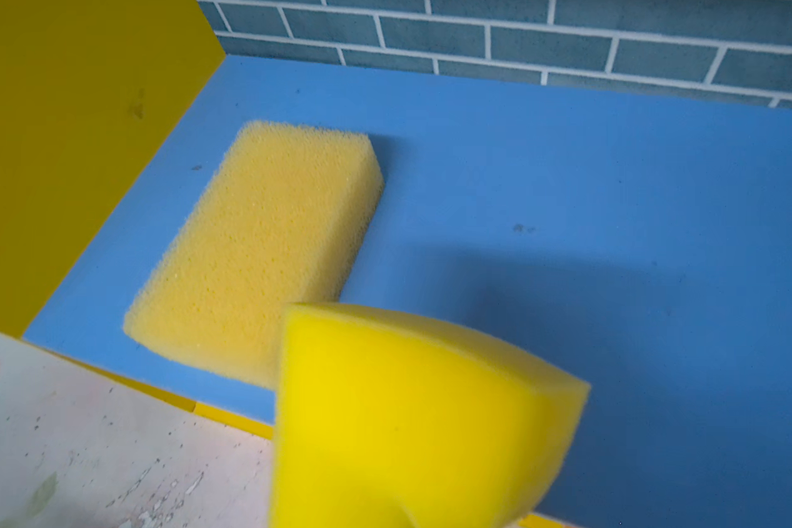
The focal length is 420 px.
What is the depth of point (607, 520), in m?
0.141
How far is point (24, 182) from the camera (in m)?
0.192
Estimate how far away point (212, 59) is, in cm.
27.6
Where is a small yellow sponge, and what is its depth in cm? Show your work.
Location: (265, 245)
Endpoints: (193, 366), (340, 132)
Apparent size = √((340 − 193)² + (366 − 132)²) = 276 px
Physical size ≈ 11.5 cm
Depth = focal length × physical size ÷ apparent size = 420 × 11.5 ÷ 276 = 17.5 cm
